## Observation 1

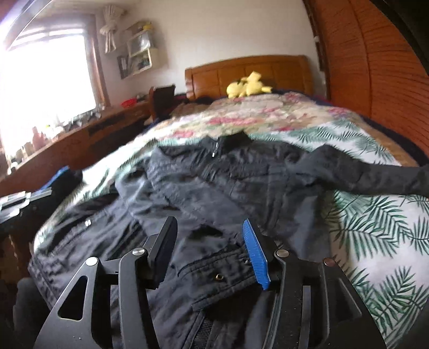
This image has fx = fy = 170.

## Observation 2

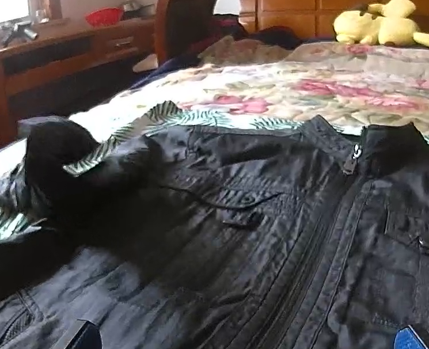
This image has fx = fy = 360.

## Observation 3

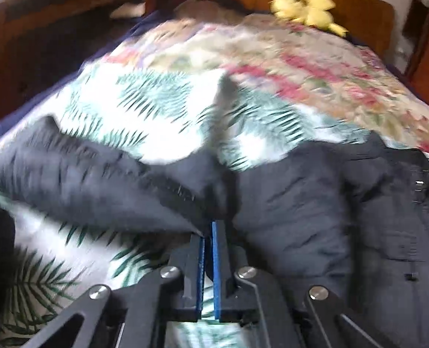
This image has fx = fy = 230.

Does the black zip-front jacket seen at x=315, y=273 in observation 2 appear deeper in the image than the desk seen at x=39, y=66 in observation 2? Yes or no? No
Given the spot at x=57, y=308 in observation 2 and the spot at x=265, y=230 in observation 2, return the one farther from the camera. The spot at x=265, y=230 in observation 2
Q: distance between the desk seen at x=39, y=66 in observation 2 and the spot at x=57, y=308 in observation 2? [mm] 1344 mm
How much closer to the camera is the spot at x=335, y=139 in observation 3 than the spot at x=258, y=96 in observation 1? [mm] 1036 mm
